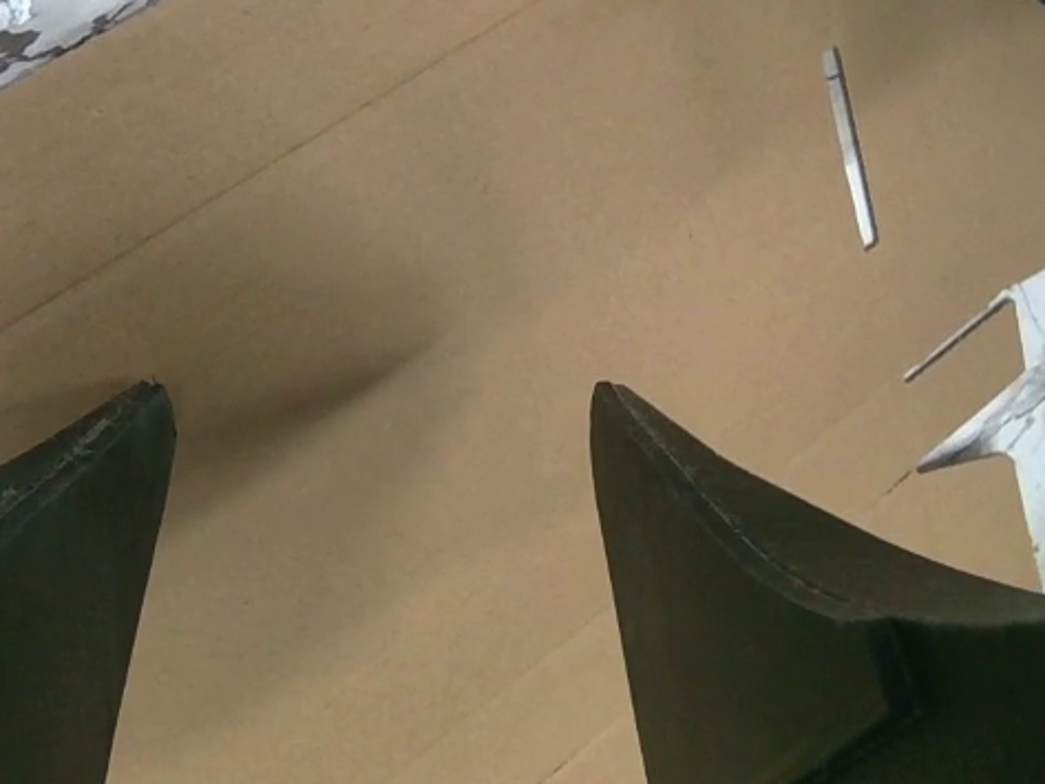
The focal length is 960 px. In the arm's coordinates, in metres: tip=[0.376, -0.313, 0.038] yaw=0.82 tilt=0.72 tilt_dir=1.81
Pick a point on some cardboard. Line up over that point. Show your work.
Cardboard: pixel (425, 184)
Spot straight below the gripper: (334, 363)
Error right in the picture ≈ 0.016 m
Error up in the picture ≈ 0.030 m
Picture right, in the arm's axes = (cos(yaw), sin(yaw)) = (cos(0.82), sin(0.82)) = (0.682, 0.731)
Picture up, in the arm's axes = (-sin(yaw), cos(yaw)) = (-0.731, 0.682)
Move = error right × picture right + error up × picture up = 0.016 × (0.682, 0.731) + 0.030 × (-0.731, 0.682) = (-0.011, 0.032) m
Goal = tip + move = (0.376, -0.313) + (-0.011, 0.032) = (0.365, -0.281) m
Length of the move = √((-0.011)² + 0.032²) = 0.034 m
Lined up before moving (within 0.02 m)? 0.034 ≥ 0.02, so no
